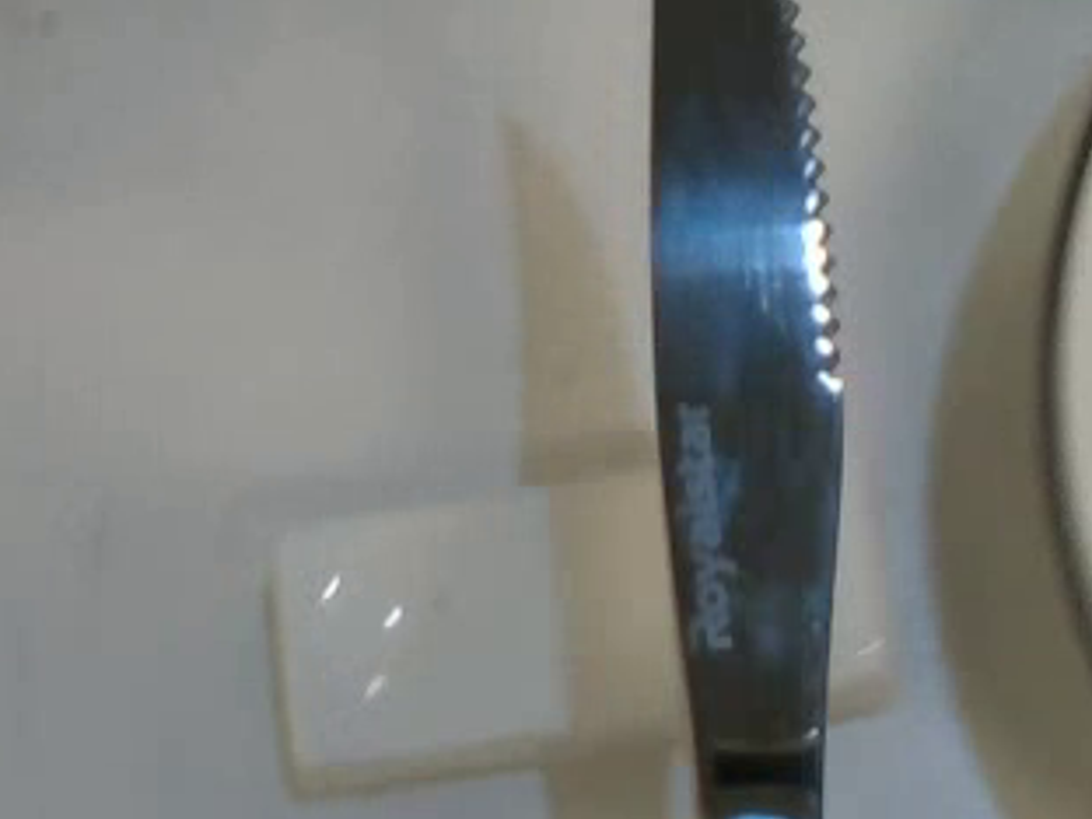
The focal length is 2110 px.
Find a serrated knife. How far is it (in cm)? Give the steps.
Position in the image: (743, 274)
Endpoints: (660, 400), (842, 387)
Size in pixels = √((842 - 660)² + (400 - 387)²) = 182 px
Actual size ≈ 1.4 cm
Depth = focal length · actual size / size in pixels = 2110 · 1.4 / 182 = 16.2 cm
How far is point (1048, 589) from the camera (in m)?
0.263
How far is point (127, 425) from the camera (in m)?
0.289
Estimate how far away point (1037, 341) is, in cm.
27.0
